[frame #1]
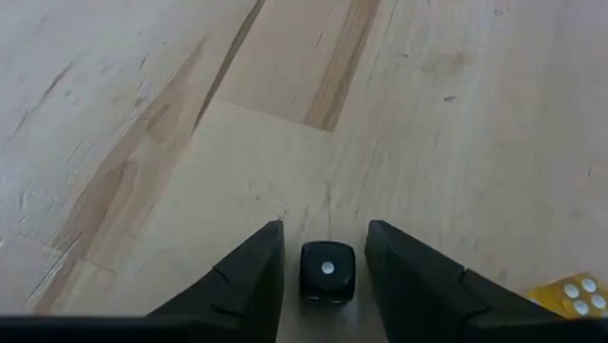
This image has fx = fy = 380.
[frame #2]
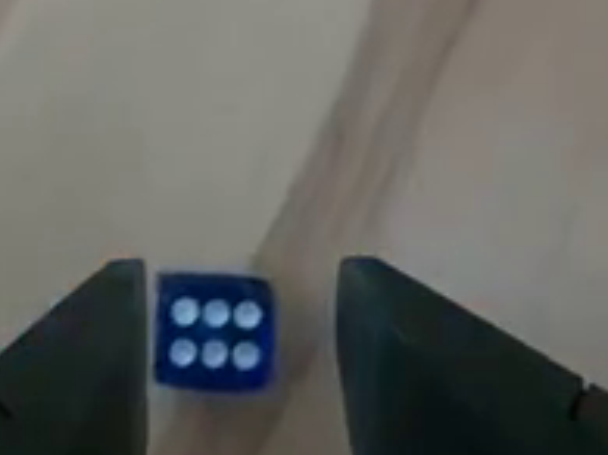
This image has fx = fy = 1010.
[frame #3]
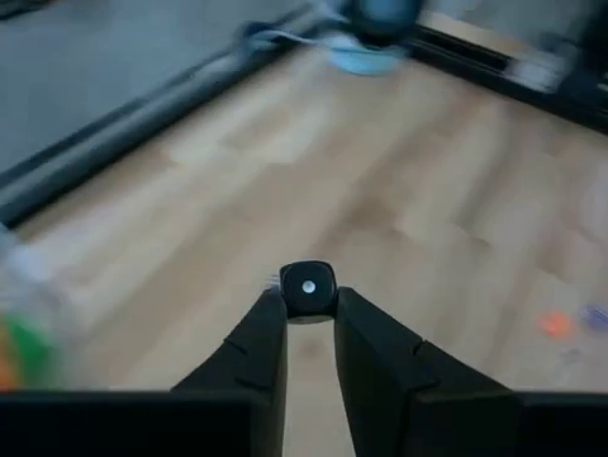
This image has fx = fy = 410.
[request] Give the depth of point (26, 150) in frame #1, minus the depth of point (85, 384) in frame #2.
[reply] 46 mm
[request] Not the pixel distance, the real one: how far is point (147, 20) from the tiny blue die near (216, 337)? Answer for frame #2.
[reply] 44 mm
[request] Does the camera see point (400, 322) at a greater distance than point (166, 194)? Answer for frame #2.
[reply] No
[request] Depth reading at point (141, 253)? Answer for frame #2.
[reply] 129 mm
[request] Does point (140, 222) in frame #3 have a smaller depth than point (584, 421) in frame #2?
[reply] No
